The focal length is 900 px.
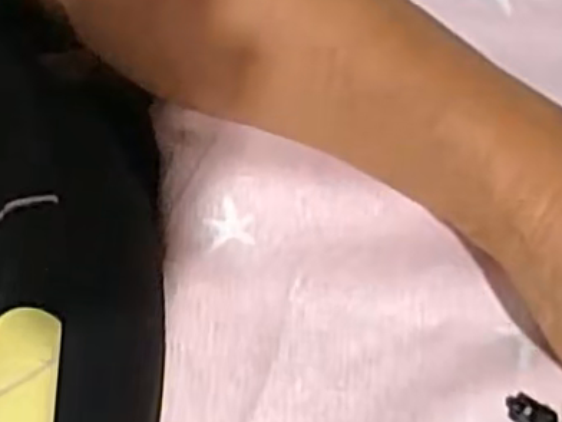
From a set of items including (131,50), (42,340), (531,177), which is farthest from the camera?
(131,50)

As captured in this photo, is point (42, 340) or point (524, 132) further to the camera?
point (524, 132)

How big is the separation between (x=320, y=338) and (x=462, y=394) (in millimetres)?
51

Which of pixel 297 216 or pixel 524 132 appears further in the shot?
pixel 297 216

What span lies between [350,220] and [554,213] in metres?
0.080

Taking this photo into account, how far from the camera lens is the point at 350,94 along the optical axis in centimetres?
28.8

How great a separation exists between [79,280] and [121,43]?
0.088 m

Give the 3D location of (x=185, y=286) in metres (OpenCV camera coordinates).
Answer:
(-0.034, 0.026, 0.318)

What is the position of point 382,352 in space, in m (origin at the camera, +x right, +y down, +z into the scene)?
(0.035, 0.049, 0.320)

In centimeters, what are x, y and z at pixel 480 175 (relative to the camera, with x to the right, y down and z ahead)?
(6.0, -1.1, 27.8)

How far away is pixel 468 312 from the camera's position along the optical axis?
12.91 inches

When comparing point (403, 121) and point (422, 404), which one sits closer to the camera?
point (403, 121)

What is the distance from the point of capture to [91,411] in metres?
0.326

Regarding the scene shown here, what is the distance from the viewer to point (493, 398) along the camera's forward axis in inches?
12.58

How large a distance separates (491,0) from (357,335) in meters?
0.147

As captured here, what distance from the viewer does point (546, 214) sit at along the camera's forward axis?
274mm

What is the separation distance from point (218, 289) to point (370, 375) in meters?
0.060

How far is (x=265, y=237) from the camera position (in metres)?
0.327

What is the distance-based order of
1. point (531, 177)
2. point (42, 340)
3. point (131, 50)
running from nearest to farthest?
point (42, 340) < point (531, 177) < point (131, 50)

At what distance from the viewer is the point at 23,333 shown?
0.784 feet

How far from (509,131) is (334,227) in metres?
0.077

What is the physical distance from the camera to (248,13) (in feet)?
0.950

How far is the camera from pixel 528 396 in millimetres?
320
